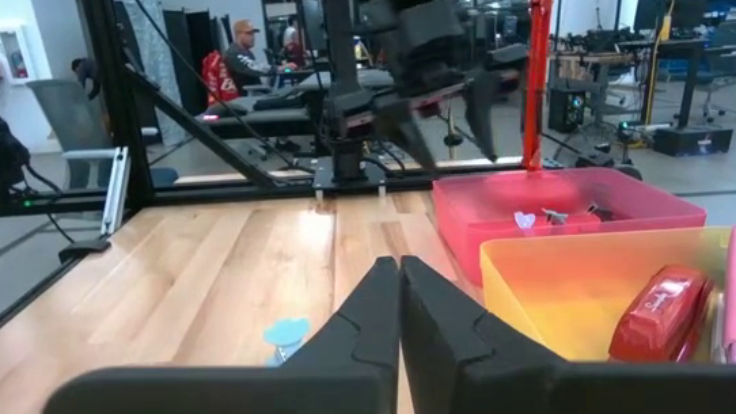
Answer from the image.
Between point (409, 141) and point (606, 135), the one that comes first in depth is point (409, 141).
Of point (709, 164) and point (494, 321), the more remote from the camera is point (709, 164).
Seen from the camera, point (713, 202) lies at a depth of 2.75 metres.
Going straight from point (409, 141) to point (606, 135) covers 4.03 metres.
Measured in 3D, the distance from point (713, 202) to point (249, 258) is 3.17 metres.
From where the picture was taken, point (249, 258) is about 0.55 metres away.
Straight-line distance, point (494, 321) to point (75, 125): 2.56 metres.
